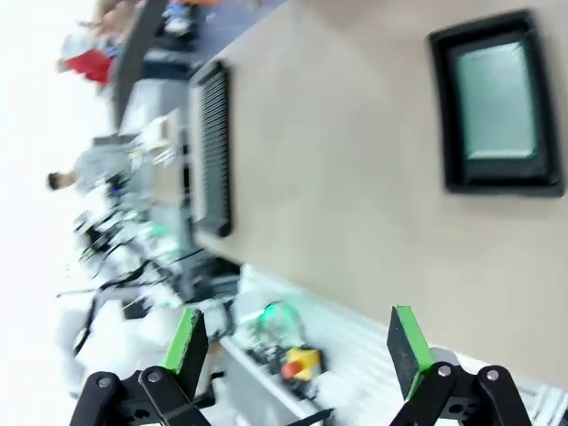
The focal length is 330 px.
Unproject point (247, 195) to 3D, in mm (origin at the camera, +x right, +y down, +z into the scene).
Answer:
(-86, -42, 782)

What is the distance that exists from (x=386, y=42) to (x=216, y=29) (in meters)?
3.415

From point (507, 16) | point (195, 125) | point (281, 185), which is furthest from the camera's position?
point (195, 125)

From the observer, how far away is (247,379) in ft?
3.629

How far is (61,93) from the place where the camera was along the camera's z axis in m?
3.777

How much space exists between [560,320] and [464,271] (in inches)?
5.14

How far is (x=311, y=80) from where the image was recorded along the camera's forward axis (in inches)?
21.51

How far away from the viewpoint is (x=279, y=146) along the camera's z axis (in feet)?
2.129

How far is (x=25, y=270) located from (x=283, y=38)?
16.491 feet

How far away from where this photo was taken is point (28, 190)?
3674mm

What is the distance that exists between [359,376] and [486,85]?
0.670 meters

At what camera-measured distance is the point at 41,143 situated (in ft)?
12.175

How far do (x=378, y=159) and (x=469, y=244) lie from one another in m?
0.173

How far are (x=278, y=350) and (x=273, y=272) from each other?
399 millimetres

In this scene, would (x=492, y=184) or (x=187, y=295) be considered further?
(x=187, y=295)

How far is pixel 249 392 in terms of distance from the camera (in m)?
1.106

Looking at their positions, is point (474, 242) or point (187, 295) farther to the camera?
point (187, 295)

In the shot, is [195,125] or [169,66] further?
[169,66]

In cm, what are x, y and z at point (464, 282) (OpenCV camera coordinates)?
(21.0, 8.0, 33.8)

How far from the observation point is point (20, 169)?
357.0 cm

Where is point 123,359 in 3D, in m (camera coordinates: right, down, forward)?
(-0.450, 0.406, 0.782)

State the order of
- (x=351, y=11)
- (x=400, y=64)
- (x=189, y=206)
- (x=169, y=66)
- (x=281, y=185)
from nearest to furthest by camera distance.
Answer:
(x=400, y=64) → (x=351, y=11) → (x=281, y=185) → (x=189, y=206) → (x=169, y=66)

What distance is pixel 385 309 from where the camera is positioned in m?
0.448
